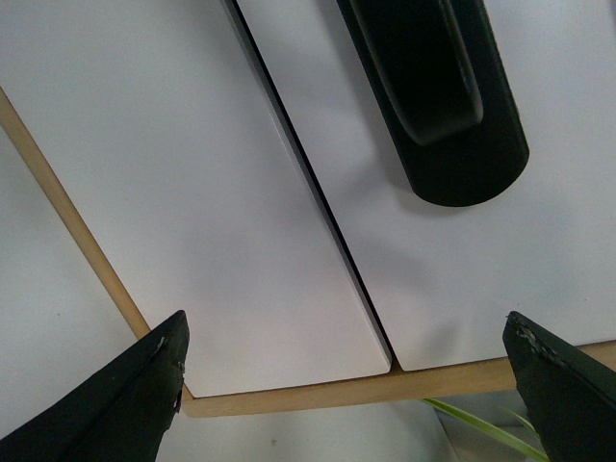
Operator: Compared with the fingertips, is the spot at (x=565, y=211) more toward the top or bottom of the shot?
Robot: top
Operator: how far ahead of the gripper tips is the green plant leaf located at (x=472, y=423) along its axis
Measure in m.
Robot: 0.123
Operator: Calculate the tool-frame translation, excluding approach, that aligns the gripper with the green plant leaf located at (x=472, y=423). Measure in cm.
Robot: 13.0 to the right, 22.8 down
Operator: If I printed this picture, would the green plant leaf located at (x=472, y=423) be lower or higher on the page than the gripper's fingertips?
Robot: lower
